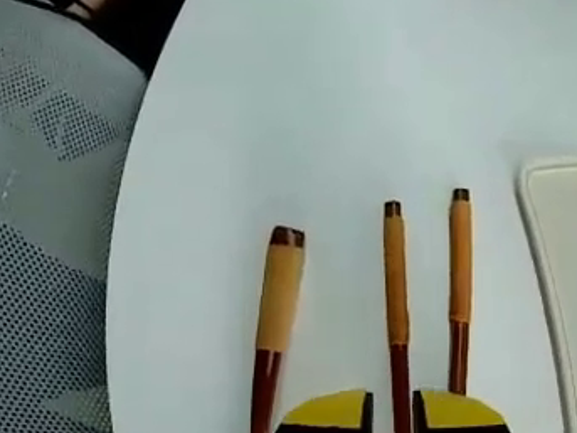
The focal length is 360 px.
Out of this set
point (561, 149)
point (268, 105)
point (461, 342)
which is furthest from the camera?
point (268, 105)

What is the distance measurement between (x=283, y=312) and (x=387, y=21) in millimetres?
205

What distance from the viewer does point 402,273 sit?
144 millimetres

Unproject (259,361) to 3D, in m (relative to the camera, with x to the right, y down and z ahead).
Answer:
(-0.014, 0.060, 0.141)

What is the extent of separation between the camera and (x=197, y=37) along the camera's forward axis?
26.4 cm

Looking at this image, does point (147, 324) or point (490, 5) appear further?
point (490, 5)

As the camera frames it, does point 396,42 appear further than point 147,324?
Yes

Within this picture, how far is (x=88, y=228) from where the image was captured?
0.213 metres

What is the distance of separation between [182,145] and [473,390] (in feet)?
0.661

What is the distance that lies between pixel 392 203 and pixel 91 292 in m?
0.191

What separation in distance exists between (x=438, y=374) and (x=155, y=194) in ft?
0.573

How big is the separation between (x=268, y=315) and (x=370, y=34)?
0.189 m

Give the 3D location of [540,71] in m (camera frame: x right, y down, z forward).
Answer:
(0.154, -0.098, 0.172)

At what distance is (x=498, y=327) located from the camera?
123mm

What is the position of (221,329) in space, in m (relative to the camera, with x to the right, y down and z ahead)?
(-0.033, 0.050, 0.156)

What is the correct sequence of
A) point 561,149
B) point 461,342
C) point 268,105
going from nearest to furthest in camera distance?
point 461,342 < point 561,149 < point 268,105

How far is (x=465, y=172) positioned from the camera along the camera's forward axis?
15.6cm

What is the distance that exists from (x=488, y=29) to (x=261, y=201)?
19.5 cm

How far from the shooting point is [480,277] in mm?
134

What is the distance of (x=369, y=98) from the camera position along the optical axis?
19.0 centimetres

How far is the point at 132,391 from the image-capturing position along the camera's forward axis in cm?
15.5

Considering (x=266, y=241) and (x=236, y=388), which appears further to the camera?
(x=266, y=241)

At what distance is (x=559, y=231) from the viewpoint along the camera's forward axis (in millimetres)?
131
